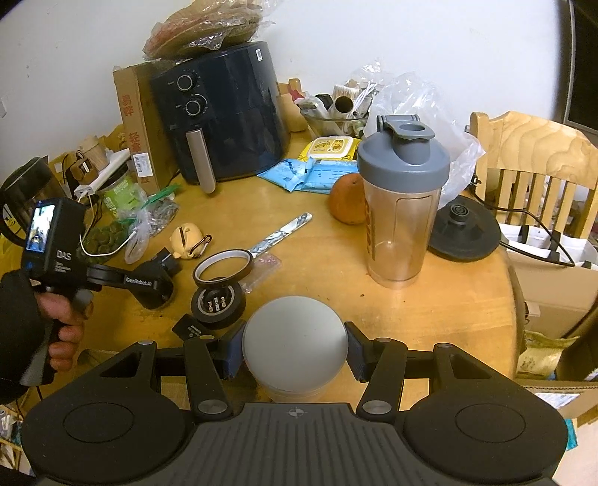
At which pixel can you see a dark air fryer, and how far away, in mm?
(224,111), 470 mm

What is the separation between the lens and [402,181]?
21.6cm

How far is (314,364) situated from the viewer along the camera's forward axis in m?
0.112

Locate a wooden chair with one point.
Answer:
(535, 156)

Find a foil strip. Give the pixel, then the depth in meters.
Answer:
(280, 233), 0.430 meters

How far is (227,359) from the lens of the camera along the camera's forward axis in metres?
0.098

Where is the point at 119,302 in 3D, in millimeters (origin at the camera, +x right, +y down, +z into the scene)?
(-296, 71, 401)

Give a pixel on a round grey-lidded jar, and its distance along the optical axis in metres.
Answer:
[295,344], 0.117 metres

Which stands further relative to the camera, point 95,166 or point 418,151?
point 95,166

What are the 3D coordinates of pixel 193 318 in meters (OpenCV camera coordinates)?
(-0.131, 0.076, 0.340)

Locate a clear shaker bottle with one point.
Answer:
(404, 209)

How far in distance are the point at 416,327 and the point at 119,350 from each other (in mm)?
401

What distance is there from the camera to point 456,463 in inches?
1.37

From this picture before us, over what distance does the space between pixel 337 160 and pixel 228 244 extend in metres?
0.253

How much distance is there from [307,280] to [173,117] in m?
0.423

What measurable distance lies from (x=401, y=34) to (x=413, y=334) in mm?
778

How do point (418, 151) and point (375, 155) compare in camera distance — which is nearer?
point (418, 151)

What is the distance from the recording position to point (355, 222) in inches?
16.18

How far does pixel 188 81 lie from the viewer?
405 millimetres

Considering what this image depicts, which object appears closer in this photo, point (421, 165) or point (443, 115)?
point (421, 165)

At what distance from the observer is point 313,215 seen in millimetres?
458

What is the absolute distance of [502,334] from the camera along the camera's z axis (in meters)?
0.259
